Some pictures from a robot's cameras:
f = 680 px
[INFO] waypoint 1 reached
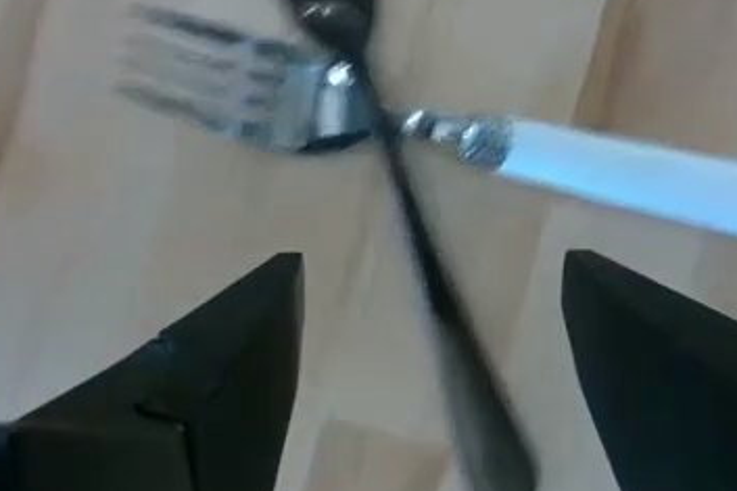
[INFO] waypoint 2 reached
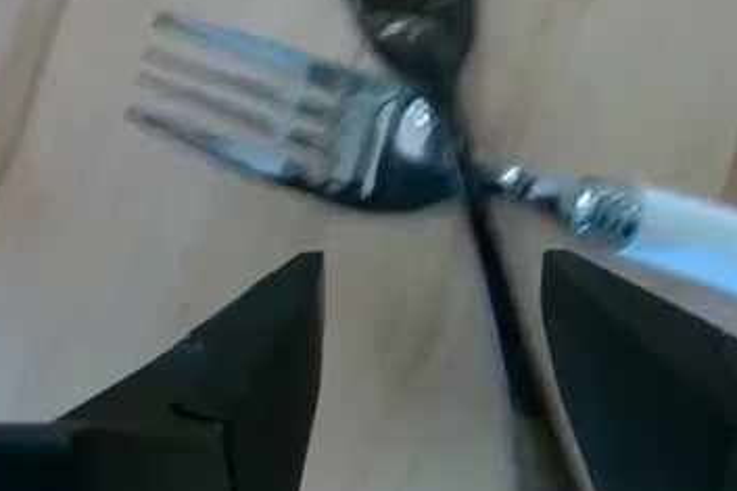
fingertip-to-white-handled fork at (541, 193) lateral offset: 2.1 centimetres to the right.
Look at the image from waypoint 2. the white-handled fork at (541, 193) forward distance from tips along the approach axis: 2.2 centimetres.
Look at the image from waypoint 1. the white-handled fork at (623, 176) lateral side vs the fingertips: Right.
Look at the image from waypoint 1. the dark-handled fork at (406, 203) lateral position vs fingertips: 0.4 centimetres to the left.
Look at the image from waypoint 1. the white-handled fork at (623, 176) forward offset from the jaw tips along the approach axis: 6.4 centimetres.
